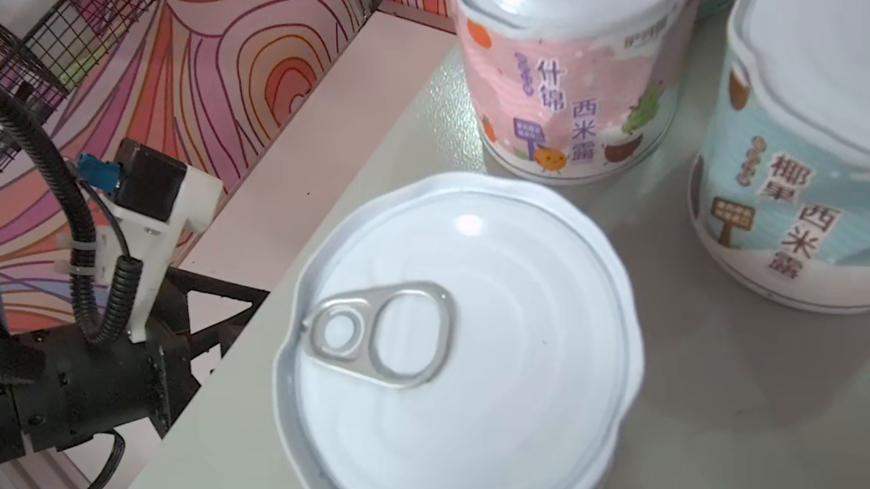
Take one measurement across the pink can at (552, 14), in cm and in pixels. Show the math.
Physical size ≈ 6.6 cm
Endpoints: (454, 14), (695, 14)
Size in the image = 695 - 454 = 241 px
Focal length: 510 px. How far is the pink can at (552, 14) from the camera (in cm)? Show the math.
Distance = focal length × physical size / size in the image = 510 × 6.6 / 241 = 14.0 cm
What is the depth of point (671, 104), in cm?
17.1
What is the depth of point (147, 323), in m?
0.271
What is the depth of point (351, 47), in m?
0.774
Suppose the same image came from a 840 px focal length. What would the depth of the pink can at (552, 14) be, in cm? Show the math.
Distance = focal length × physical size / size in the image = 840 × 6.6 / 241 = 23.0 cm
